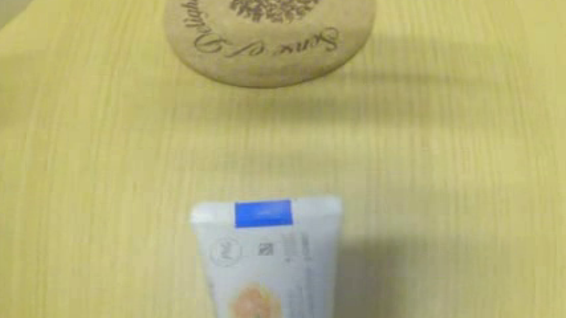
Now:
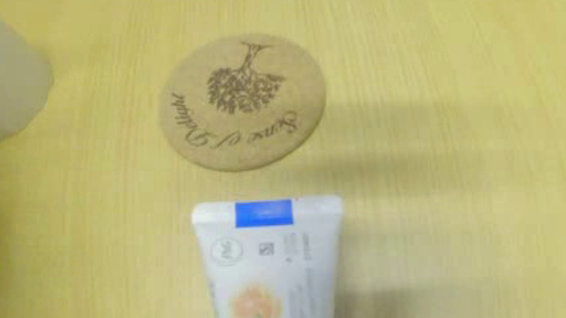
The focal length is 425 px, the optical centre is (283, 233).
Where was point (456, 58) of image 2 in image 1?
[521, 10]
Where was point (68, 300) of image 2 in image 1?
[16, 234]
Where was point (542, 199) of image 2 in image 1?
out of view
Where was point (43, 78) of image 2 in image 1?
out of view
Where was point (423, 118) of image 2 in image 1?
[484, 62]
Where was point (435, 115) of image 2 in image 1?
[497, 62]
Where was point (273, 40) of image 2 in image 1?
out of view
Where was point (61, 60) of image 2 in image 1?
out of view
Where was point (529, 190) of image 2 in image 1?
out of view
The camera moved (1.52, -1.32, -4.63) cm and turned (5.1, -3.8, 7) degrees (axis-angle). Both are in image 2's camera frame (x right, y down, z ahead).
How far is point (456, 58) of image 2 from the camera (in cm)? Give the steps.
Same point in image 1: (521, 10)
Lens distortion: too large to triangulate
Depth by eye ≈ 21.1 cm
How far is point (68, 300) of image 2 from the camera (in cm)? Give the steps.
Same point in image 1: (16, 234)
Lens distortion: too large to triangulate
Depth by eye ≈ 20.8 cm
